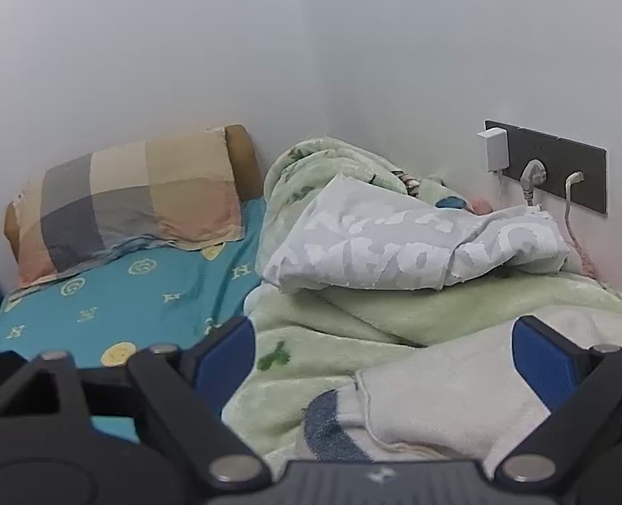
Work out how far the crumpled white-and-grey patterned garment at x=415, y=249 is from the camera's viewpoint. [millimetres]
Somewhere near 438 mm.
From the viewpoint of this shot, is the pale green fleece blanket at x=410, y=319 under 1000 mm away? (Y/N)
Y
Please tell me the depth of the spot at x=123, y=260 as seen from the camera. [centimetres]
The camera is 125.8 cm from the spot at x=123, y=260.
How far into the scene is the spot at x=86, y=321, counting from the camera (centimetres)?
That's 100.8 cm.
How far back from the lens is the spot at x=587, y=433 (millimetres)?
Somewhere near 61 mm.
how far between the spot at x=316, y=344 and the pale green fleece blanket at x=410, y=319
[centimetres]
They're about 10.6 cm apart.
